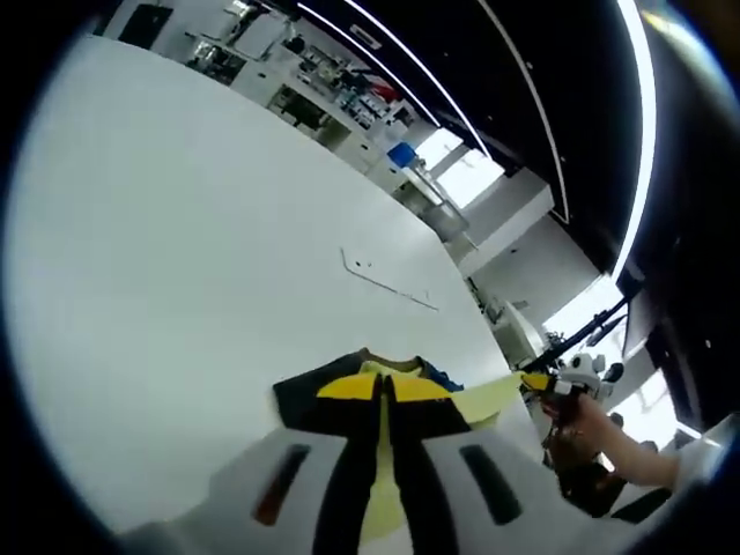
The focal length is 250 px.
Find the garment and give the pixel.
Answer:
[310, 399]

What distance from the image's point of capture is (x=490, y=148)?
5.108 meters

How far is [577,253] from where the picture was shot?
3.791 meters

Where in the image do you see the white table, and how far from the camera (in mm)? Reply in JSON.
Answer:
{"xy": [174, 231], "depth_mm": 189}

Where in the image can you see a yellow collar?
(391, 368)

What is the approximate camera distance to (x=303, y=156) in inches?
23.37

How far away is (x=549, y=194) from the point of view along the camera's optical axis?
12.084 feet

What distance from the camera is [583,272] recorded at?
11.900 ft

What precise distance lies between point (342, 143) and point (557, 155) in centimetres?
307.1

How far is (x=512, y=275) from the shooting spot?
4602 mm

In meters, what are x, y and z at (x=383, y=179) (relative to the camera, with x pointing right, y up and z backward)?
(0.025, 0.925, -2.364)

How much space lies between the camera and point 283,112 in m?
2.327

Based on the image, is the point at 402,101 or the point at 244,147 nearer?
the point at 244,147

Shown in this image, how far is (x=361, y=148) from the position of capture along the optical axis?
81.53 inches

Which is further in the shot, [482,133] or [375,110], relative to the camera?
[375,110]

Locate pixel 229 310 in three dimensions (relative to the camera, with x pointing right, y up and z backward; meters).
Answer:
(-0.146, -0.038, -0.201)

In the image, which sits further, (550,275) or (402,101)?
(402,101)

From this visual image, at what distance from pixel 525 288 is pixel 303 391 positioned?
5.132 m

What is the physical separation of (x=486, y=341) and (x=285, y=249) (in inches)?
28.01

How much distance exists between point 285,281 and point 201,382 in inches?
6.52
